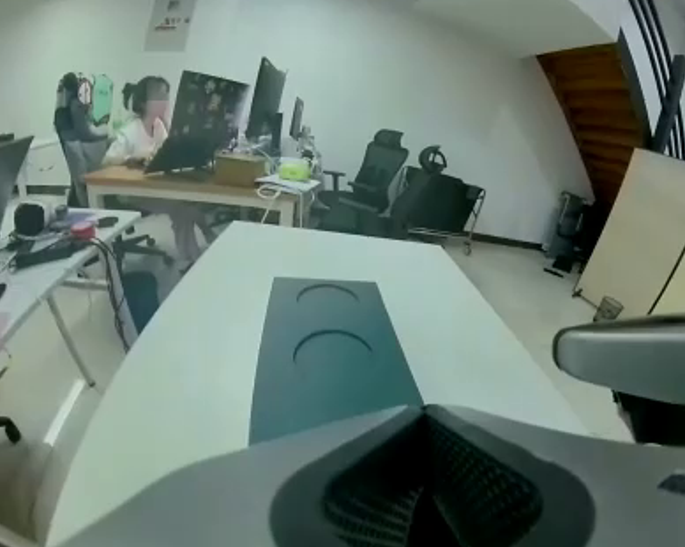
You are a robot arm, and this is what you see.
[request] Looking at this photo, what's the depth of the box at (x=323, y=346) in feet? Answer in JSON.
[reply] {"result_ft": 1.0}
[request] If I'm looking through this camera, how far away is pixel (x=534, y=314) in feet? Answer in JSON.
[reply] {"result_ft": 7.0}
[request] I'd like to know which is nearer the camera: pixel (x=396, y=69) or pixel (x=560, y=152). Answer in JSON.
[reply] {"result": "pixel (x=396, y=69)"}
[request] Estimate the distance from the camera to pixel (x=255, y=145). Answer in feet. Answer in JSON.
[reply] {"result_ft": 5.0}
[request] In this picture, how far from the camera is pixel (x=495, y=216) in feet? Answer in JSON.
[reply] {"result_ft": 11.9}
[request] Need depth of pixel (x=239, y=145) from the camera. Answer in feet. Answer in JSON.
[reply] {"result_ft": 4.8}
[request] is pixel (x=595, y=373) further away than 0.13 feet from cam
Answer in JSON.
[reply] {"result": true}
